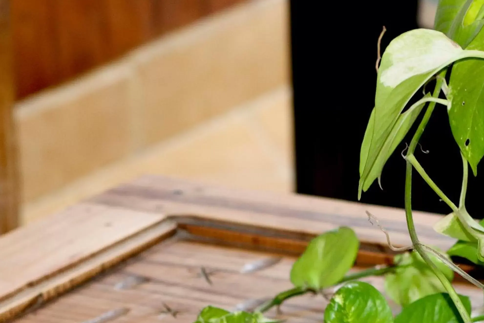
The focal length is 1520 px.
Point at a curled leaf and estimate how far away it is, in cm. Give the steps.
Pixel: (400, 89)
Opposite edges: (359, 193), (431, 29)
Apparent size = √((431 − 359)² + (193 − 29)²) = 179 px
Actual size ≈ 9.1 cm
Distance from the camera = focal length × actual size / apparent size = 1520 × 9.1 / 179 = 77.3 cm
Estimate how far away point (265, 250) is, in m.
1.174
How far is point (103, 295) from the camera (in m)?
1.089
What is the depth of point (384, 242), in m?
1.140
